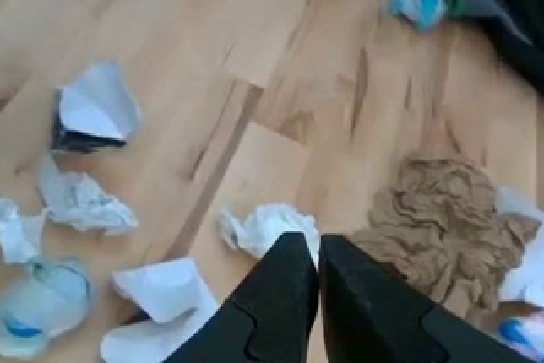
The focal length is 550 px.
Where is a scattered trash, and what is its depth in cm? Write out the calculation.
Location: (43, 309)
Edges: (17, 279), (59, 334)
Size in the image = √((59 - 17)² + (334 - 279)²) = 69 px
Real size ≈ 3.0 cm
Depth = focal length × real size / size in the image = 550 × 3.0 / 69 = 23.9 cm
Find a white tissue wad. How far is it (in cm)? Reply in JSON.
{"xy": [166, 287], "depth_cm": 26.6}
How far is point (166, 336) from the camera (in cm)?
26.4
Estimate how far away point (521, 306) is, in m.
0.335
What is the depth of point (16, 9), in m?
0.357
